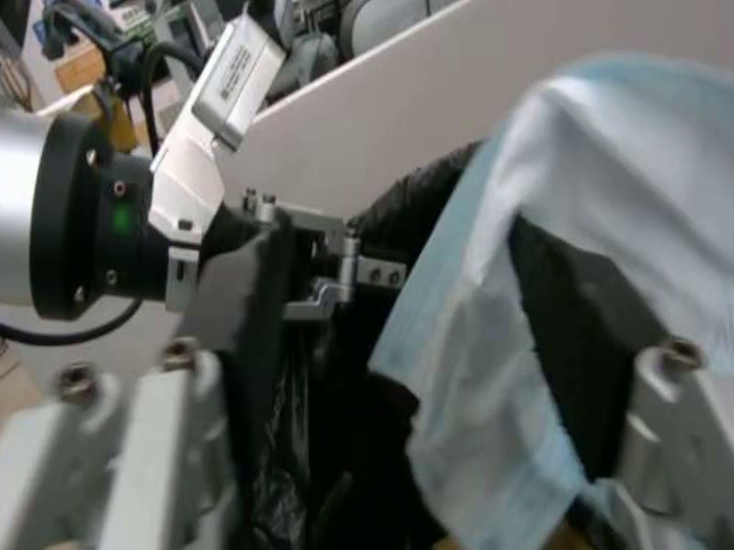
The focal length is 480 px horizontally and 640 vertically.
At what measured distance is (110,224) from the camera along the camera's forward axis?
21.5 cm

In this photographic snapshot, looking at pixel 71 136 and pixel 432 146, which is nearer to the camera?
pixel 71 136

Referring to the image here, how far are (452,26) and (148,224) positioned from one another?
1.444 feet

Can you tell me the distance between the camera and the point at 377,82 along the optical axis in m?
0.555

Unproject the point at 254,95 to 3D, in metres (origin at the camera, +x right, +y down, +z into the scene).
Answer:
(-0.055, -0.066, 0.231)

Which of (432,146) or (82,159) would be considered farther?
(432,146)

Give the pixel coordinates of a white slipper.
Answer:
(602, 196)

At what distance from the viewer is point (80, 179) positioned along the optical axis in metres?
0.205

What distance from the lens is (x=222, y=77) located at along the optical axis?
22.7 centimetres

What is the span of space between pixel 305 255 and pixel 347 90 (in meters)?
0.343

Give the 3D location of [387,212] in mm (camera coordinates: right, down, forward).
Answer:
(11, -25, 257)

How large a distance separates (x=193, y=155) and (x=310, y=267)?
69mm

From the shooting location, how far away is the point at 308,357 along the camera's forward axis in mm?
239

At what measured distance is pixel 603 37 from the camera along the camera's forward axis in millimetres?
603

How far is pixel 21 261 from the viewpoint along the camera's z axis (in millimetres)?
197

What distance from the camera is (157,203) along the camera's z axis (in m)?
0.219

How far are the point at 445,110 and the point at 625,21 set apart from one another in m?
0.253

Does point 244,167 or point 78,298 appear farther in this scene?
point 244,167
